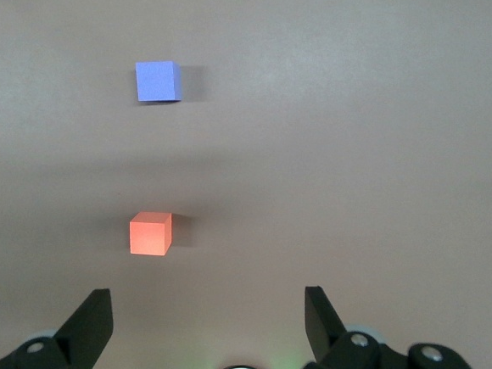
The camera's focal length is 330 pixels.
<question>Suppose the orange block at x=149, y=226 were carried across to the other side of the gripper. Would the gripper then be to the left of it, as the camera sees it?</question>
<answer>Yes.</answer>
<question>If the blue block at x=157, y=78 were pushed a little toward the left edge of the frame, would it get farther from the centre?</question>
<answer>Yes.</answer>
